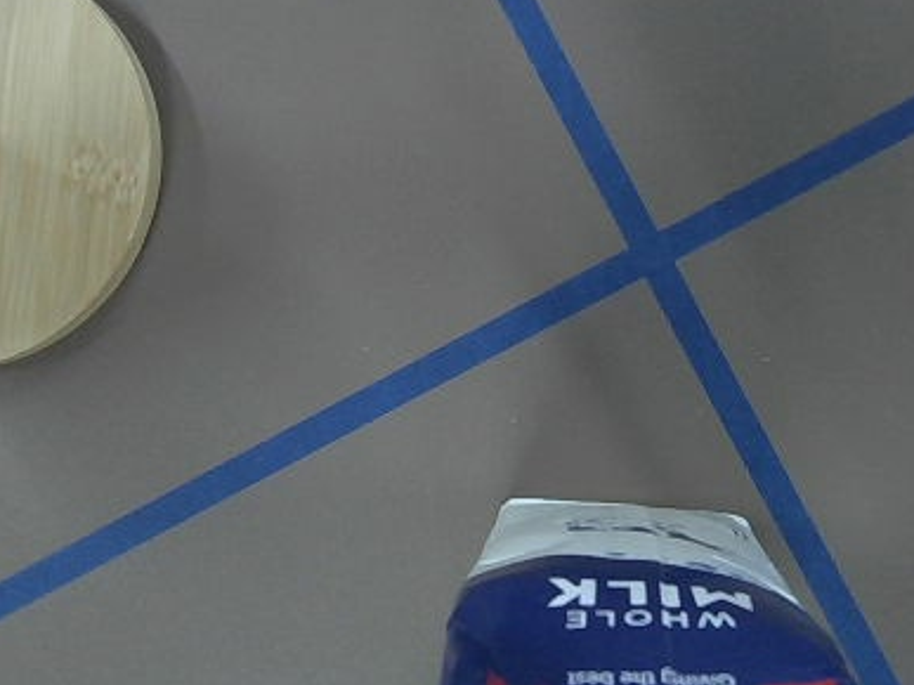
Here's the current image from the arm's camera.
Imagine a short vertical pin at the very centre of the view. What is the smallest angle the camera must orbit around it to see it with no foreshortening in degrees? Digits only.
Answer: 83
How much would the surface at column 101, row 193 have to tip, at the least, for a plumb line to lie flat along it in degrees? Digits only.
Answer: 89
